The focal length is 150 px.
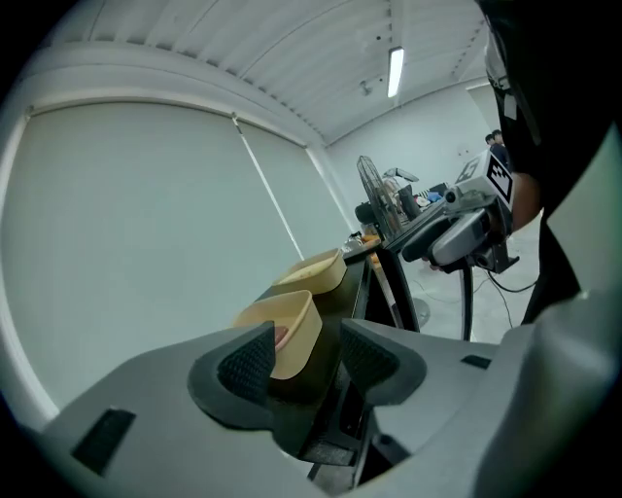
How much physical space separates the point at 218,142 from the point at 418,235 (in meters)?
1.38

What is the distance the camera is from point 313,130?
247.8 cm

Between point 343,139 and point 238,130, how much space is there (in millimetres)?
2819

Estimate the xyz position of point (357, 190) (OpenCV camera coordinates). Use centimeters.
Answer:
(116.5, -138.7, 317.9)

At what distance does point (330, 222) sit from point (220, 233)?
166.8 centimetres

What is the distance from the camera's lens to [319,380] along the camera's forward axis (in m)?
0.11

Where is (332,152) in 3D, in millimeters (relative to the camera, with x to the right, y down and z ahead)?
(622, -2367, 3145)

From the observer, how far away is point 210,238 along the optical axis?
0.69 meters

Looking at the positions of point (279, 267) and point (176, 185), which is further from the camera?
point (279, 267)

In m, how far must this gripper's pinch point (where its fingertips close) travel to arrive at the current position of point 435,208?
0.47

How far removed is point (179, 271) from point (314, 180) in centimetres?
220.3

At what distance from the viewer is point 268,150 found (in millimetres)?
1443

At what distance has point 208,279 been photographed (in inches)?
24.30

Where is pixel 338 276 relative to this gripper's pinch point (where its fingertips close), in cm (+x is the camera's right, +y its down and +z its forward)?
(5.1, -0.2, 15.7)

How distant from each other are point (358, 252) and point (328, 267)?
0.12 m

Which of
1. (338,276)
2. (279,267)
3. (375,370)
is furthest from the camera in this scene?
(279,267)

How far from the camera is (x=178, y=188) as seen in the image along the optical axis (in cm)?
59.1

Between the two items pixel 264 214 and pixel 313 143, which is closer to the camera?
pixel 264 214

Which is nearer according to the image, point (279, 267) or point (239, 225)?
point (239, 225)

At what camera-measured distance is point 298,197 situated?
163.0cm

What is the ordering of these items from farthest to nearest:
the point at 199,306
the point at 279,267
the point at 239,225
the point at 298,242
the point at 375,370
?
the point at 298,242 > the point at 279,267 > the point at 239,225 > the point at 199,306 > the point at 375,370

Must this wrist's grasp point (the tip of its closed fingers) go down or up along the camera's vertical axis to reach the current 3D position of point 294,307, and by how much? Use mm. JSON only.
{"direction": "down", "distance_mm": 38}

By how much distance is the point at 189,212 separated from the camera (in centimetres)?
62.0

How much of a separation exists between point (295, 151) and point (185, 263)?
224.0 cm

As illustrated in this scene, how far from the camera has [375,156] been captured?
2827 mm

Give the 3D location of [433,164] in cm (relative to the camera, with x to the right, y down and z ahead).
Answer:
(281.5, -188.3, 236.9)

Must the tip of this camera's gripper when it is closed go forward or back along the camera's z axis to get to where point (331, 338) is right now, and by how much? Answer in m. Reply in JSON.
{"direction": "forward", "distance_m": 0.044}
